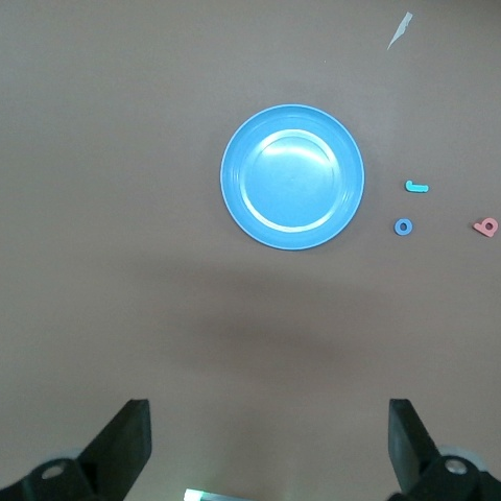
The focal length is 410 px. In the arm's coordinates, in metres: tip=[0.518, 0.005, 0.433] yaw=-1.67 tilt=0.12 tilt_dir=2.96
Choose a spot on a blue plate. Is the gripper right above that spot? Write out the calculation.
Blue plate: at (291, 164)
Where the gripper would land: (291, 238)
Offset right in the image: about 0.002 m
Offset up in the image: about 0.104 m
Image right, in the arm's axes = (cos(yaw), sin(yaw)) = (cos(-1.67), sin(-1.67)) = (-0.099, -0.995)
Image up, in the arm's axes = (-sin(yaw), cos(yaw)) = (0.995, -0.099)
Move = offset right * image right + offset up * image up = 0.002 * (-0.099, -0.995) + 0.104 * (0.995, -0.099) = (0.103, -0.012) m
Goal = tip + move = (0.518, 0.005) + (0.103, -0.012) = (0.621, -0.007) m
Distance to move = sqrt(0.103^2 + (-0.012)^2) = 0.104 m
Lined up (within 0.02 m)? 0.104 >= 0.02, so no
